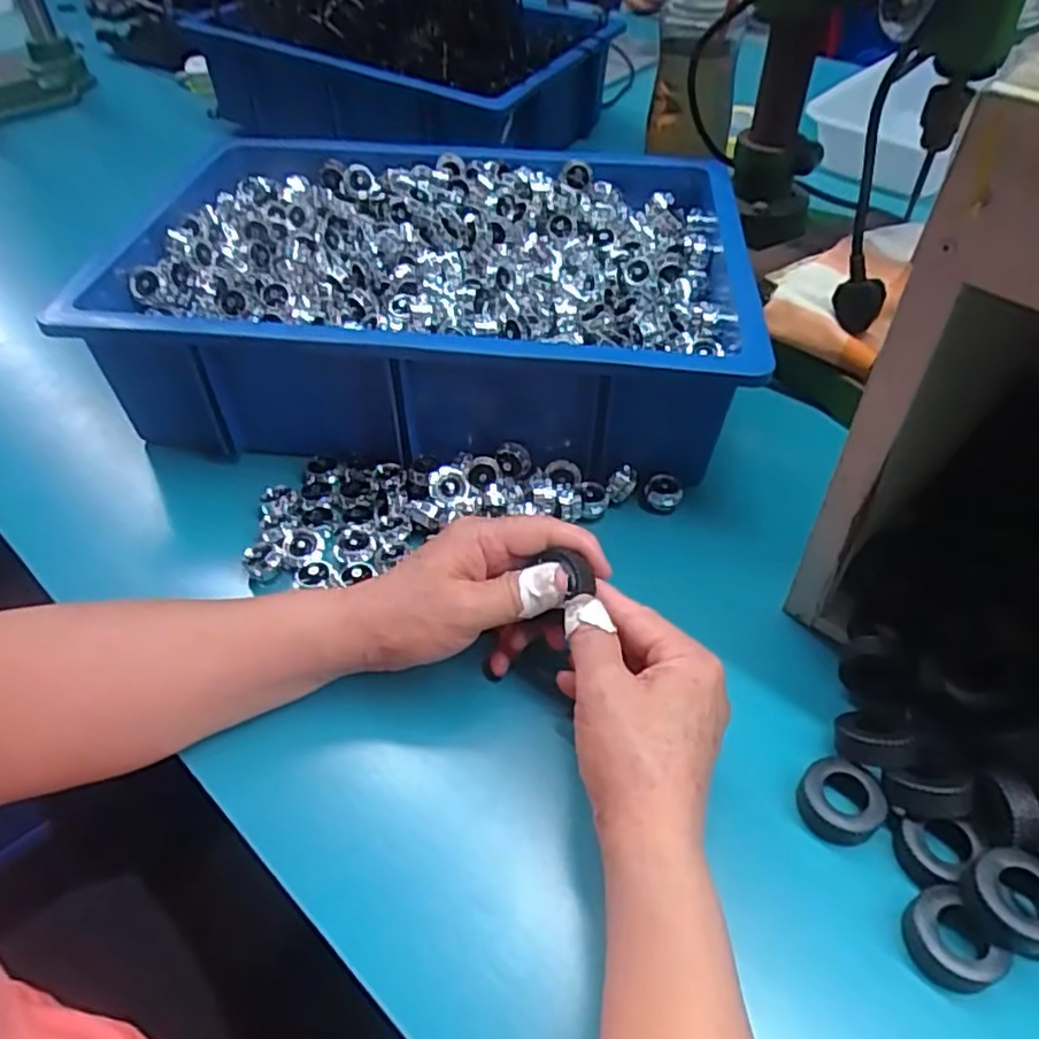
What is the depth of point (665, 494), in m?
0.48
